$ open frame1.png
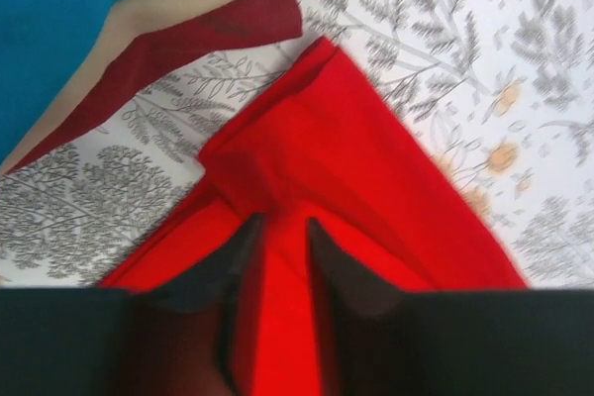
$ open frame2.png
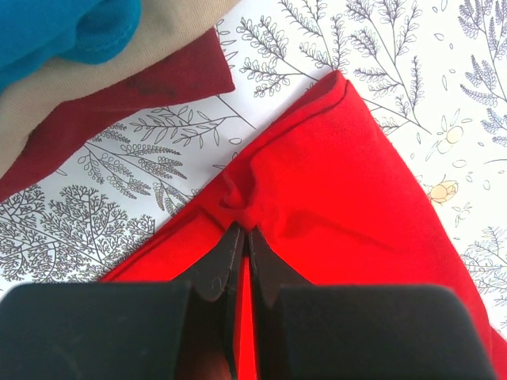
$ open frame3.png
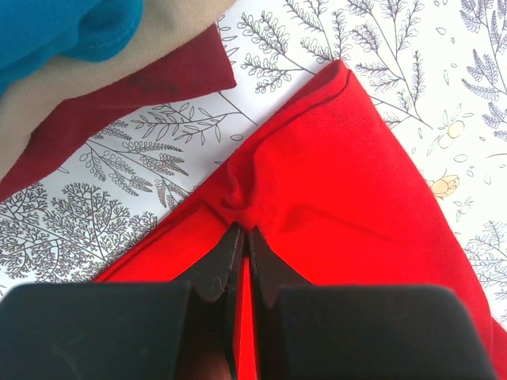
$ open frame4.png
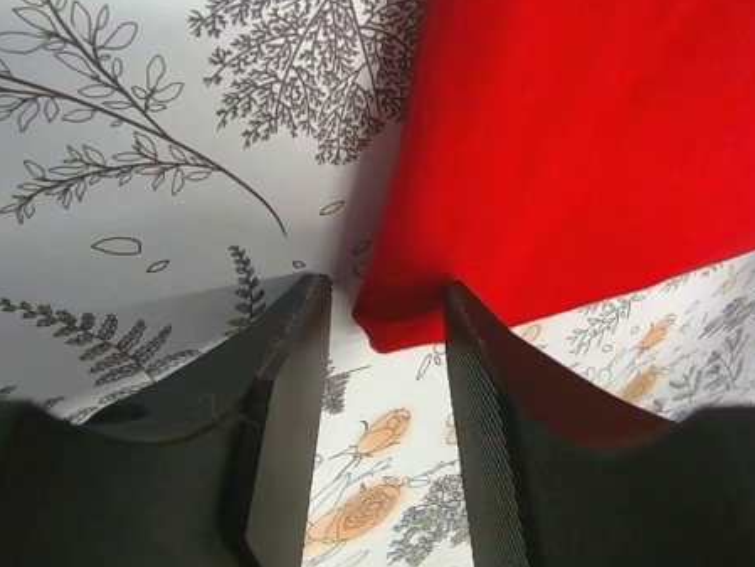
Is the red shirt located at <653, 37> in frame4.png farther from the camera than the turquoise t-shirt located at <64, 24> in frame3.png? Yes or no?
Yes
